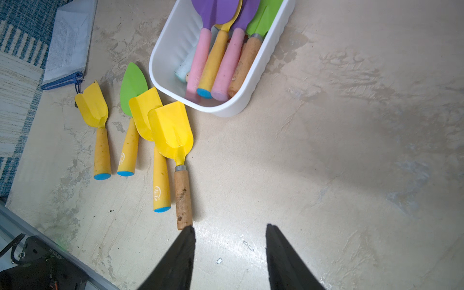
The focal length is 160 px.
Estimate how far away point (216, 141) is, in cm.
27.1
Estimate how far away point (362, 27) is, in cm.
23.0
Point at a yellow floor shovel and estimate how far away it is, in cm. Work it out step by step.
Pixel: (173, 130)
Endpoints: (165, 105), (191, 203)
Size in the image = sqrt((191 - 165)^2 + (203 - 105)^2) = 101 px
True size ≈ 15.8 cm
Distance = focal length * true size / size in the image = 160 * 15.8 / 101 = 25.0 cm
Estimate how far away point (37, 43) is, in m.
0.474
